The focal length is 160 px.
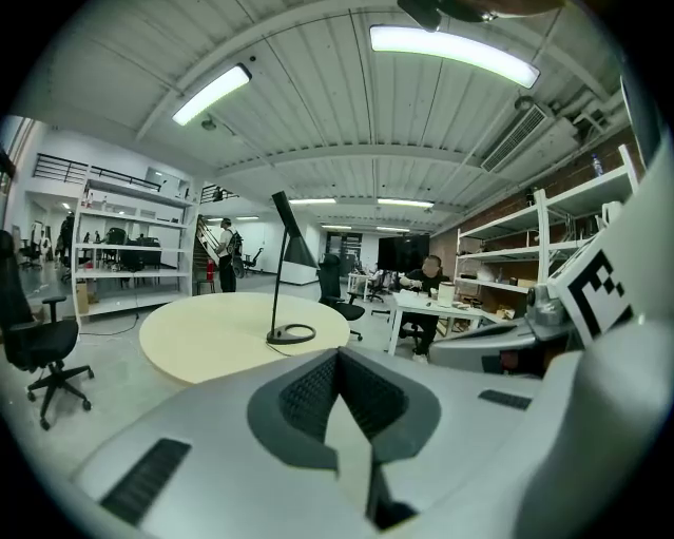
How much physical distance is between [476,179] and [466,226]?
1.479m

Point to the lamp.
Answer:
[286,247]

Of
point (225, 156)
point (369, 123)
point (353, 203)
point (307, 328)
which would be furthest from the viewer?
point (353, 203)

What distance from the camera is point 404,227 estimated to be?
496.7 centimetres

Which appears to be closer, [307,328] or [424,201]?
[307,328]

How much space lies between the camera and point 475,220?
300.8 cm

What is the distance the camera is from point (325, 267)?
2.134m

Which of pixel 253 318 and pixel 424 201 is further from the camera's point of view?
pixel 424 201

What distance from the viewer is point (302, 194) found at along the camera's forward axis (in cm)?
426.7

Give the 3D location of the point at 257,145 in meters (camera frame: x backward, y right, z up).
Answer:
(-2.135, -1.344, 2.114)

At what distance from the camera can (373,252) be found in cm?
521.0

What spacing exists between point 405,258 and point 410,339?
5.012 feet

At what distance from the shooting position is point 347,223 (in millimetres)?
5245

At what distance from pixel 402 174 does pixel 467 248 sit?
2352 mm

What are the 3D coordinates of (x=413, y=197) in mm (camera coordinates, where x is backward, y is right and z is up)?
(-3701, 1998, 1867)

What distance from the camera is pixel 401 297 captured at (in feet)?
5.245

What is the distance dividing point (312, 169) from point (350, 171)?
77.6 centimetres

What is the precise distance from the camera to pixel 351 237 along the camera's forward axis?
17.535ft
